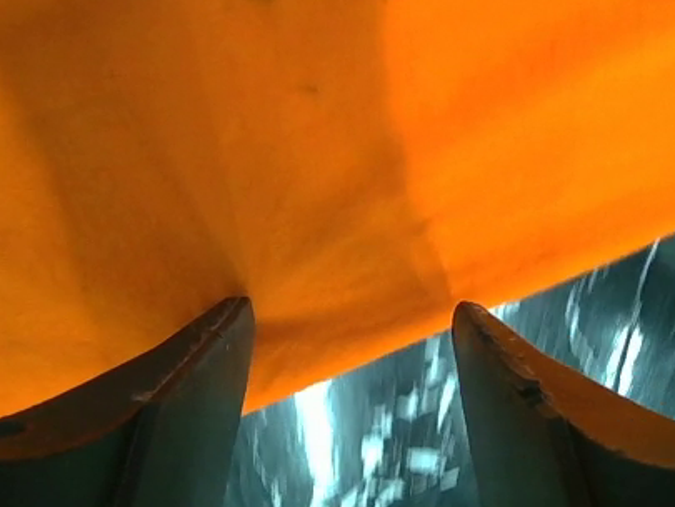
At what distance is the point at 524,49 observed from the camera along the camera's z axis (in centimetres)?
13.9

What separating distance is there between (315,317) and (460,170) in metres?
0.050

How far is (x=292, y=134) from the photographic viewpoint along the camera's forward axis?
0.136m

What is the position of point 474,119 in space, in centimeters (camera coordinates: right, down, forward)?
(3.1, -3.0, 14.5)

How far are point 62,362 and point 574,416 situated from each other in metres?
0.114

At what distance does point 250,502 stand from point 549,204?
0.121 metres

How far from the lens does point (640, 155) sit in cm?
16.4

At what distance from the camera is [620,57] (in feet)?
0.480

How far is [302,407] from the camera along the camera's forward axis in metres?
0.178

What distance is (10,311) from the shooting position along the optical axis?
0.461 ft

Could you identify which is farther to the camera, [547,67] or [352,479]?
[352,479]

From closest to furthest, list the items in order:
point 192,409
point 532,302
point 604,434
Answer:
point 604,434 < point 192,409 < point 532,302

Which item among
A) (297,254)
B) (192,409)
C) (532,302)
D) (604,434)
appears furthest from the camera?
(532,302)

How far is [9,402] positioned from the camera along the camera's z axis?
0.496 ft

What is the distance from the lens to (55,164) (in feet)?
0.418

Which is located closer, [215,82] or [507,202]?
[215,82]

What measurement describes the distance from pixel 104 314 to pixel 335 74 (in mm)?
74

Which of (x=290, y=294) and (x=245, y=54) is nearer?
(x=245, y=54)

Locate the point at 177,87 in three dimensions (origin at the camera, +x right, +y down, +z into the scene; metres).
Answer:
(-0.031, -0.032, 0.126)

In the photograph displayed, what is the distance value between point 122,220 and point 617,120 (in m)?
0.118

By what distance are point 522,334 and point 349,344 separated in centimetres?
5.4

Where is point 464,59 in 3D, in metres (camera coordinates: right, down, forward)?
(0.027, -0.041, 0.137)

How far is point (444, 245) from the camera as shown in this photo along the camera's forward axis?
16.0cm
